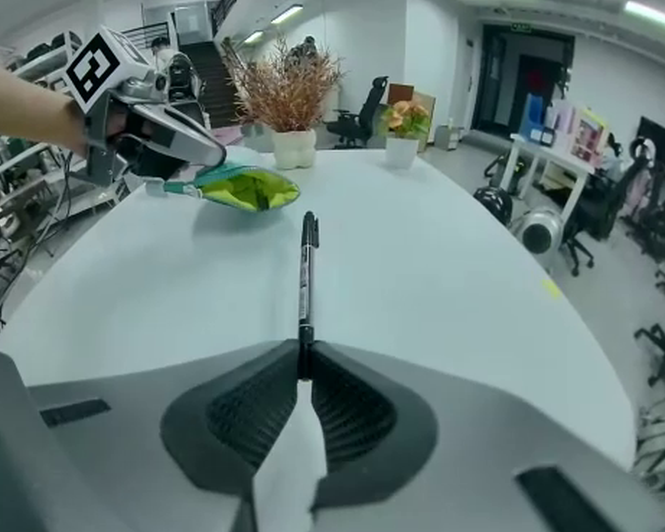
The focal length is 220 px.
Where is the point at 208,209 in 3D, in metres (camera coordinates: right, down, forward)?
(-0.197, -0.087, 0.305)

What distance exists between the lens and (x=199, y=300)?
0.19 meters

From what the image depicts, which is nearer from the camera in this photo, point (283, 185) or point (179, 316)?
point (179, 316)

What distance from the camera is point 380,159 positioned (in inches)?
19.38

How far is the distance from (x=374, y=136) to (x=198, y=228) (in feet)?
10.39

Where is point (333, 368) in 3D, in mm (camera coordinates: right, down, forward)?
(1, 44, 90)

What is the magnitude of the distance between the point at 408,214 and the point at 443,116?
4.23 m

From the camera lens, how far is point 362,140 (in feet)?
8.50

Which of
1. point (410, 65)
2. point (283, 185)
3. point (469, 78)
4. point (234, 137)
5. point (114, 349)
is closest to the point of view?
point (114, 349)

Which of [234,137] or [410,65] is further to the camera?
[410,65]

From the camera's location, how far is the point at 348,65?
2794 millimetres

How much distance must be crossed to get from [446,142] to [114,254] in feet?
14.26

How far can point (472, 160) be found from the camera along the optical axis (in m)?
3.00

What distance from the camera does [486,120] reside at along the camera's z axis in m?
3.75

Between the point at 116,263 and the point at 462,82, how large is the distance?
509.6 centimetres

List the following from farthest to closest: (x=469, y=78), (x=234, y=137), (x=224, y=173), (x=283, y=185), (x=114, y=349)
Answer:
(x=469, y=78)
(x=234, y=137)
(x=283, y=185)
(x=224, y=173)
(x=114, y=349)

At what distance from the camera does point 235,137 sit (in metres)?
0.46

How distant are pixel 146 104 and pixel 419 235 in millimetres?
351

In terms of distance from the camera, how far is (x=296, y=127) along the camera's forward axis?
0.38 metres

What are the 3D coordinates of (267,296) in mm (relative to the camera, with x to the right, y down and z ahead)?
(-60, 29, 197)

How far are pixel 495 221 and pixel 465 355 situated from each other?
248 millimetres

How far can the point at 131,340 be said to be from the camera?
14.4 cm
